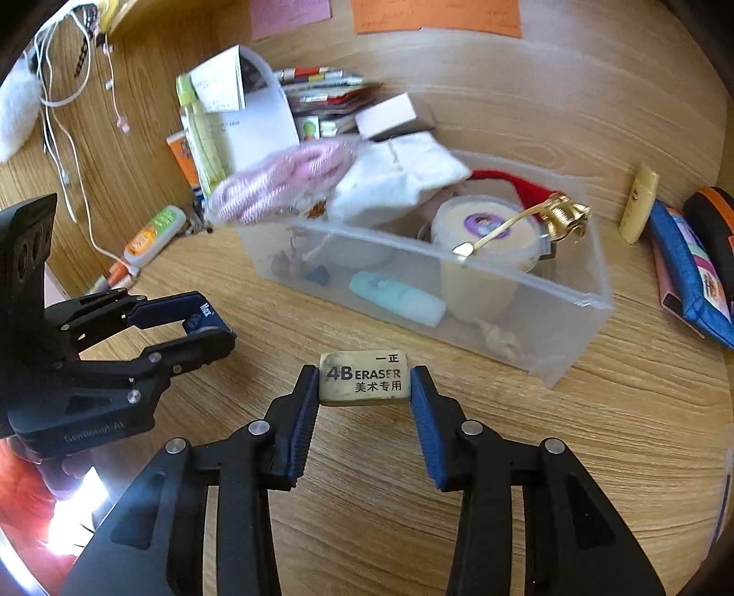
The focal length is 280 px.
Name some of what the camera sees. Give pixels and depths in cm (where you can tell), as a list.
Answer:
- blue box (202, 319): 16.5 cm
- blue pouch (688, 275)
- clear plastic box (574, 330)

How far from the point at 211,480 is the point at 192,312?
14.0 centimetres

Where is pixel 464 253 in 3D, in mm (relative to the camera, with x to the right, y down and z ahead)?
(48, -24, 127)

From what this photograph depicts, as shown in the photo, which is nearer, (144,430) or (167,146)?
(144,430)

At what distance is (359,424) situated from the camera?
150 millimetres

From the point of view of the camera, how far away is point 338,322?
203 mm

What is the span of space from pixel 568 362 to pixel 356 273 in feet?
0.446

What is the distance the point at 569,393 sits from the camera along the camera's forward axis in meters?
0.139

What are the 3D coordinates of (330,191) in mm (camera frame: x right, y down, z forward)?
(-23, -78, 186)

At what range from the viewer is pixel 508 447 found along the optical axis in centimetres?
6.9

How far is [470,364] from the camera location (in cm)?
16.6

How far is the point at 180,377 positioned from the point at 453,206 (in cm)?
23.3

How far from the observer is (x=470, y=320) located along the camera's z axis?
0.149 meters

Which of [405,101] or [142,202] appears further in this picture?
[142,202]

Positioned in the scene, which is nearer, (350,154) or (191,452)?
(191,452)

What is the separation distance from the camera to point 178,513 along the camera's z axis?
42 mm

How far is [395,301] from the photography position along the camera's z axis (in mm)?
173

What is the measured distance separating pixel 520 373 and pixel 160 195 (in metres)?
0.500
